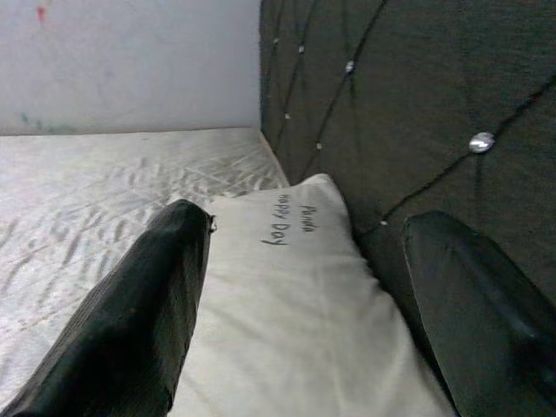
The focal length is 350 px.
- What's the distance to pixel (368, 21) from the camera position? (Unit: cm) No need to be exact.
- 47 centimetres
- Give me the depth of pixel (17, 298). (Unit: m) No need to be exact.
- 0.59 metres
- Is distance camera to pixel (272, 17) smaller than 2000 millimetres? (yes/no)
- yes
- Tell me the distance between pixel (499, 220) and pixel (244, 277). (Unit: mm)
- 255 millimetres
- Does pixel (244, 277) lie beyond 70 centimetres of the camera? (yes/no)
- no
